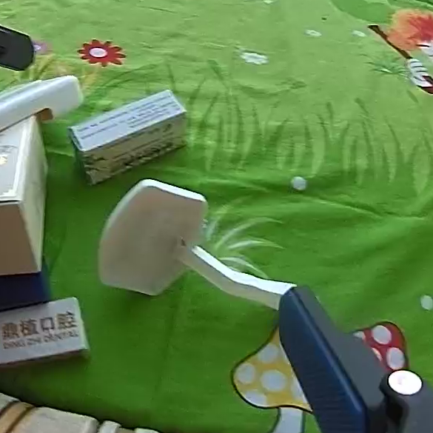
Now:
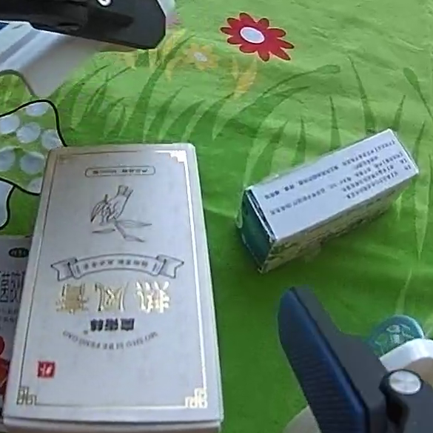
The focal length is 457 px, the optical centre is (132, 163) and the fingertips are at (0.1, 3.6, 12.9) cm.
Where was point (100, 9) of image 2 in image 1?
out of view
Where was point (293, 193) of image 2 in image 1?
[96, 127]
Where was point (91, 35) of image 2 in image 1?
out of view
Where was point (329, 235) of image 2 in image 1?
[132, 158]
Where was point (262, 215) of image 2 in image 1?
[77, 142]
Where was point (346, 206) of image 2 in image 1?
[129, 132]
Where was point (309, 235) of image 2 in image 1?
[108, 152]
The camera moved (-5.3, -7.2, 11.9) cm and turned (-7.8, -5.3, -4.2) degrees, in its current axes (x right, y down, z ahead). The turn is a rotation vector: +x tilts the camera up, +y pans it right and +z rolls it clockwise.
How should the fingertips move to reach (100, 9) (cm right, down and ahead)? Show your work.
In image 1: out of view, so can't triangulate
Depth by eye ≈ 13.0 cm
Right of the camera ≈ -1.0 cm
Down from the camera ≈ -4.6 cm
Offset = (right, down, depth) − fingertips = (-1.0, -4.6, 13.0) − (0.1, 3.6, 12.9) = (-1.1, -8.2, 0.1) cm
Between the fingers? no
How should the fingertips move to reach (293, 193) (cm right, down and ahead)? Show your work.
In image 1: (96, 127)
Lens distortion: small
With the camera's turn undone = (96, 127) rotated by (7.8, 5.3, 4.2) degrees = (143, 62)
Parallax in x = 143 − 293 = -150 px
Pixels from centre = 143 − 132 = 11 px
Depth = (focal length × move right − pixels from centre × move ahead) / parallax = (457 × (-5.3) − 11 × 11.9) / (-150) = (-2422.1 − 130.9) / (-150) = -2553 / (-150) = 17.0 cm
Right of the camera ≈ 6.3 cm
Down from the camera ≈ 1.2 cm
Offset = (right, down, depth) − fingertips = (6.3, 1.2, 17.0) − (0.1, 3.6, 12.9) = (6.2, -2.4, 4.1) cm
Between the fingers? no
